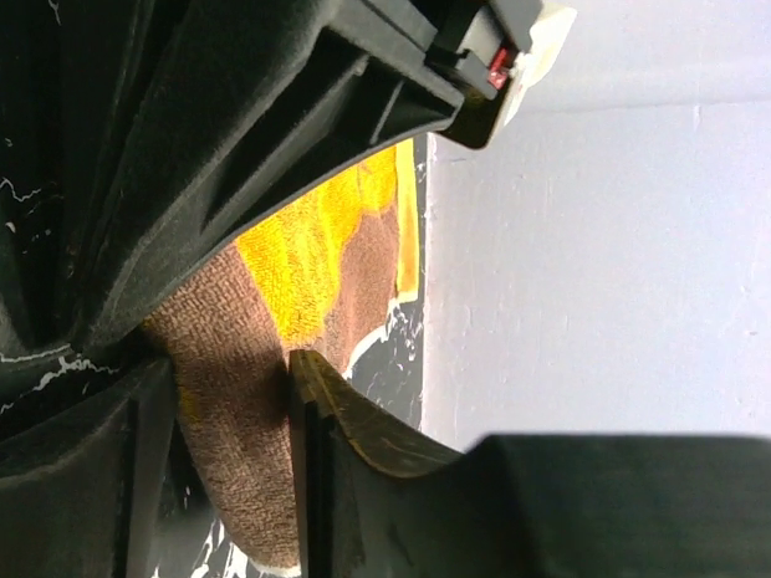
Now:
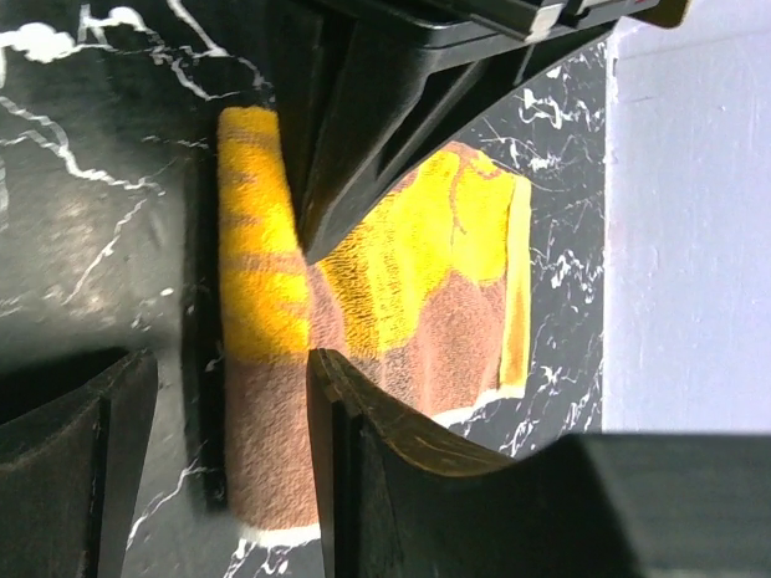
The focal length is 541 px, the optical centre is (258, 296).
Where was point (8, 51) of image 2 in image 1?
out of view
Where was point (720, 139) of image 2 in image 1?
[522, 206]
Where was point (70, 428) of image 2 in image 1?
on the gripper
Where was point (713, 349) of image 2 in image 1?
[516, 411]
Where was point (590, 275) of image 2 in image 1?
[412, 331]
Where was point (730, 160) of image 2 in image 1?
[530, 227]
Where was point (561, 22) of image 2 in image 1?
moved
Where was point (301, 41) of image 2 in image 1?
moved
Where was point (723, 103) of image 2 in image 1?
[524, 172]
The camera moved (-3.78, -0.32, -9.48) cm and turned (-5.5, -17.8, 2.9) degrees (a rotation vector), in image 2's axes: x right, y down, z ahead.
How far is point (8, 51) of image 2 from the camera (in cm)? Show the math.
Match in image 1: out of view, so can't triangulate
Depth ≈ 12.2 cm
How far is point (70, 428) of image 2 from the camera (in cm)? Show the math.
Match in image 1: it moves with the camera, so can't triangulate
Depth ≈ 8.6 cm
